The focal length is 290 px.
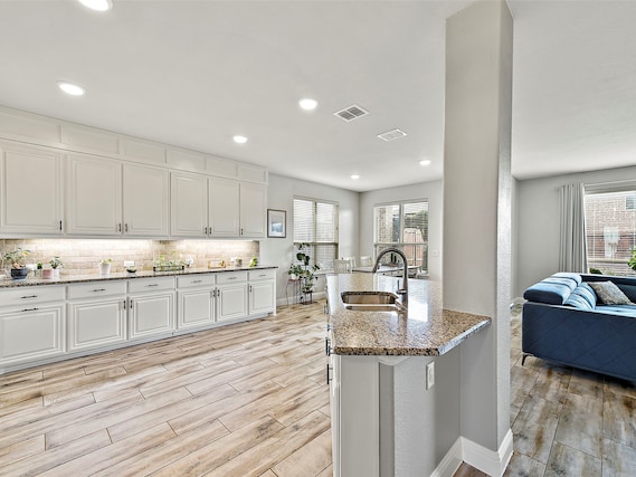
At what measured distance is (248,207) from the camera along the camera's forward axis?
16.9ft

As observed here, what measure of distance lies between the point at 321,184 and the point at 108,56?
497cm

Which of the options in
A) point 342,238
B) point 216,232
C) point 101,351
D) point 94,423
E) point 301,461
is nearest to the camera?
point 301,461

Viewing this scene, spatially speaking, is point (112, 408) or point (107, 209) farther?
point (107, 209)

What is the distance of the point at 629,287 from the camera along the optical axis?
421 cm

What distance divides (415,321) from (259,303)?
382 centimetres

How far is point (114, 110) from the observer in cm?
313

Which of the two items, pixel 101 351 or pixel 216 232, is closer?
pixel 101 351

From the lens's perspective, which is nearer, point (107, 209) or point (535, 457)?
point (535, 457)

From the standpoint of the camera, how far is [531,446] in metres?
1.90

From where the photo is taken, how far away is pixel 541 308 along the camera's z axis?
301 centimetres

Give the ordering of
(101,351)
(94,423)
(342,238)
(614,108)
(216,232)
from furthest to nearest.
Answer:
(342,238)
(216,232)
(101,351)
(614,108)
(94,423)

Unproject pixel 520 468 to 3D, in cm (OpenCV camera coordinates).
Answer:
(119, 135, 171)

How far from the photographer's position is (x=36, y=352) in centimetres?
307

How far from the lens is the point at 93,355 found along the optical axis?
3.41 meters

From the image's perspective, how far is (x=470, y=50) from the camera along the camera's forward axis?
1.70m

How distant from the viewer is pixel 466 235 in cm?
168

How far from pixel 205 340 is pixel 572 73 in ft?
15.6

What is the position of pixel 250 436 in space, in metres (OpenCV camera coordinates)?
(-0.46, 1.36, 2.03)

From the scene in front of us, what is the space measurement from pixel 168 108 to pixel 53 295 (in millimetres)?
2307

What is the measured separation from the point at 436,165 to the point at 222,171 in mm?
3686

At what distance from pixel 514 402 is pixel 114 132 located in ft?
16.9

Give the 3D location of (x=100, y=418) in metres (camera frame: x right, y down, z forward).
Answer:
(-1.64, 1.35, 2.25)
